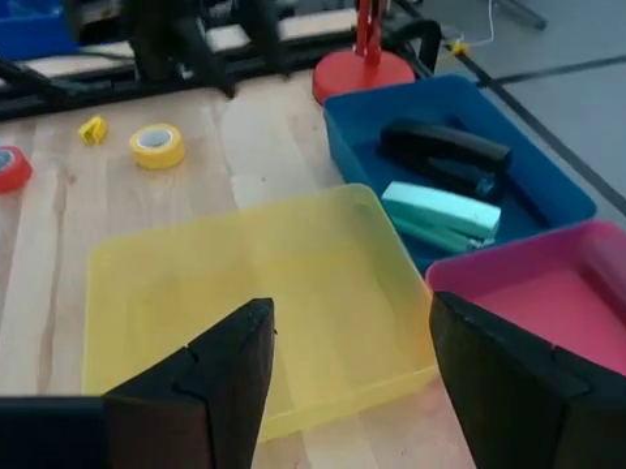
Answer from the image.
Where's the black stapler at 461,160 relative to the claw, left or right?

right

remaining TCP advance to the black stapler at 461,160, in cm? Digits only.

35.3

